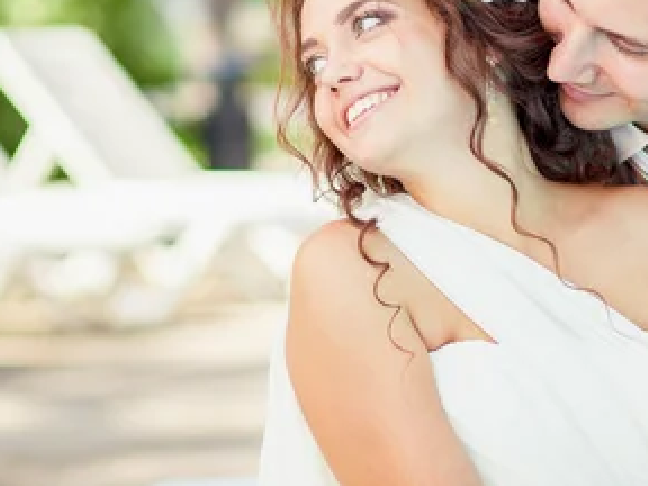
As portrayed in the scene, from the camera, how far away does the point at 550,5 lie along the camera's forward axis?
283 cm

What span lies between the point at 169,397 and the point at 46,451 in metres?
0.83

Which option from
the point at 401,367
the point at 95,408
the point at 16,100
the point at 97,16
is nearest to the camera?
the point at 401,367

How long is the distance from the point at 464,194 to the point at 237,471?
12.3 ft

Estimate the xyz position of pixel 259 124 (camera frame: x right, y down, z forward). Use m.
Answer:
(-0.54, -0.99, 18.08)

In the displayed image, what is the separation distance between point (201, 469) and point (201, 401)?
3.56 feet

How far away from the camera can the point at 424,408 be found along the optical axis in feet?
8.60

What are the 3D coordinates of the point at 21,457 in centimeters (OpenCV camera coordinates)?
(-96, 68, 694)

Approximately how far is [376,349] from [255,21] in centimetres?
3403

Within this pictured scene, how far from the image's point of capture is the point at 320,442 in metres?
2.72

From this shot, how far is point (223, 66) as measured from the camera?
44.9ft

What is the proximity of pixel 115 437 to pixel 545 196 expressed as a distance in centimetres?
445

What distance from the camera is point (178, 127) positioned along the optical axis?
1329 centimetres

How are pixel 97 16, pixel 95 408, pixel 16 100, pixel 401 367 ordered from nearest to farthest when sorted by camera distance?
pixel 401 367
pixel 95 408
pixel 16 100
pixel 97 16

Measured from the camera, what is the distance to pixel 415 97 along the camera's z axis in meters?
2.75

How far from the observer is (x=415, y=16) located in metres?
2.79

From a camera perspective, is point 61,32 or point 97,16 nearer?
point 61,32

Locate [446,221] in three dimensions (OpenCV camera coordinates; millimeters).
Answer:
(160, -28, 2802)

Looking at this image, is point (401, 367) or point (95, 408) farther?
point (95, 408)

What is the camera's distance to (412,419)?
2611mm

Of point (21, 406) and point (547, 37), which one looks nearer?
point (547, 37)

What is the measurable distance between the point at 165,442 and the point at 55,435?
435 mm

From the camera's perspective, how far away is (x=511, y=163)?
288 centimetres
